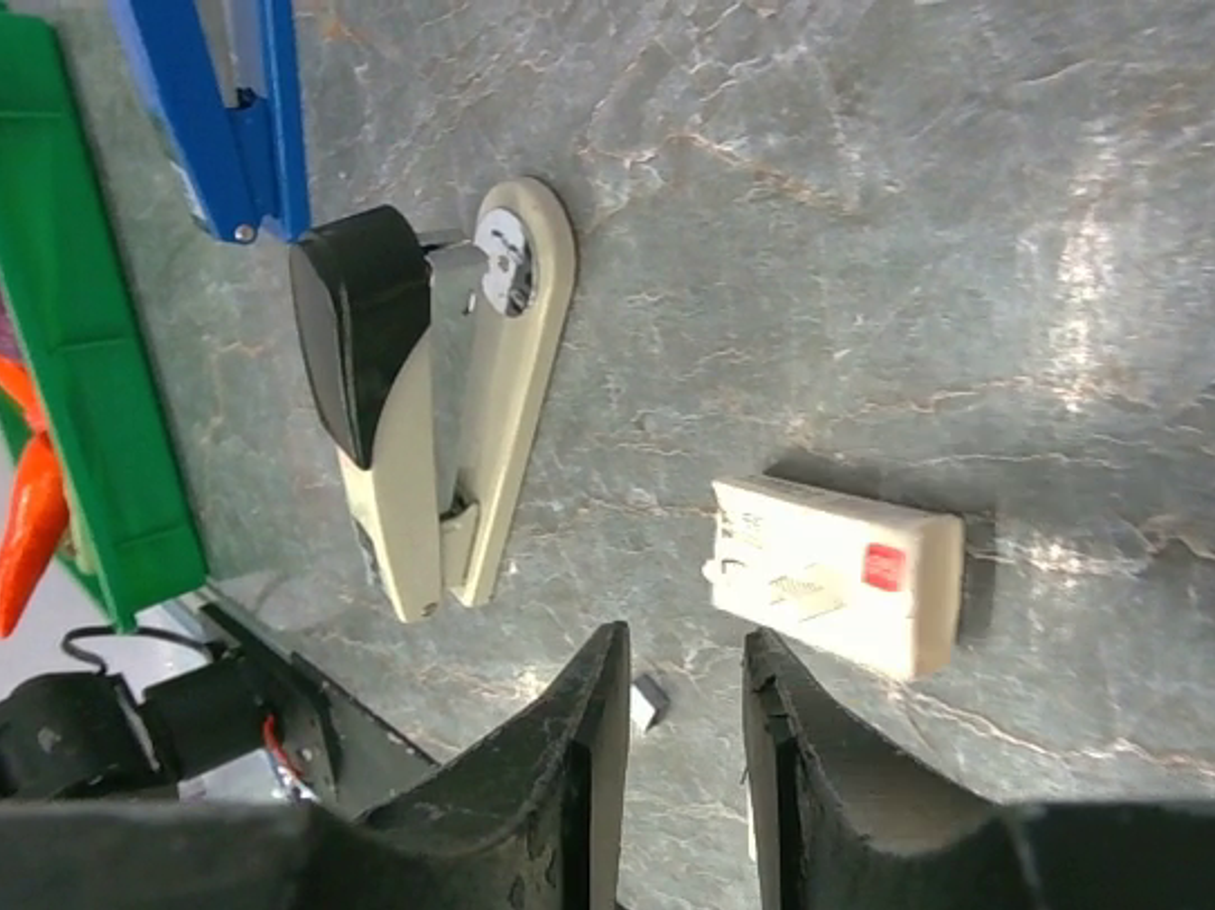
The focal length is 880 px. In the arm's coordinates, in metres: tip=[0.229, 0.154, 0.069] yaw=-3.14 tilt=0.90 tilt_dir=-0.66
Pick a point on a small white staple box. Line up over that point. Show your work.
Small white staple box: pixel (857, 577)
Where the gripper would land: (832, 572)
Offset right in the picture: about 0.006 m
Offset up in the picture: about 0.000 m
Picture right, in the arm's axes = (cos(yaw), sin(yaw)) = (cos(-3.14), sin(-3.14)) = (-1.000, -0.002)
Picture up, in the arm's axes = (-sin(yaw), cos(yaw)) = (0.002, -1.000)
Move = offset right * picture right + offset up * picture up = 0.006 * (-1.000, -0.002) + 0.000 * (0.002, -1.000) = (-0.006, 0.000) m
Goal = tip + move = (0.229, 0.154) + (-0.006, 0.000) = (0.223, 0.154) m
Distance to move = sqrt((-0.006)^2 + 0.000^2) = 0.006 m
Lined up before the move (within 0.02 m)? 0.006 < 0.02, so yes
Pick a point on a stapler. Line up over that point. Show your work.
Stapler: pixel (364, 270)
Where the gripper would land: (832, 572)
Offset right in the picture: about -0.103 m
Offset up in the picture: about 0.055 m
Picture right, in the arm's axes = (cos(yaw), sin(yaw)) = (cos(-3.14), sin(-3.14)) = (-1.000, -0.002)
Picture up, in the arm's axes = (-sin(yaw), cos(yaw)) = (0.002, -1.000)
Move = offset right * picture right + offset up * picture up = -0.103 * (-1.000, -0.002) + 0.055 * (0.002, -1.000) = (0.103, -0.055) m
Goal = tip + move = (0.229, 0.154) + (0.103, -0.055) = (0.332, 0.099) m
Distance to move = sqrt(0.103^2 + (-0.055)^2) = 0.117 m
Lined up before the move (within 0.02 m)? 0.117 >= 0.02, so no
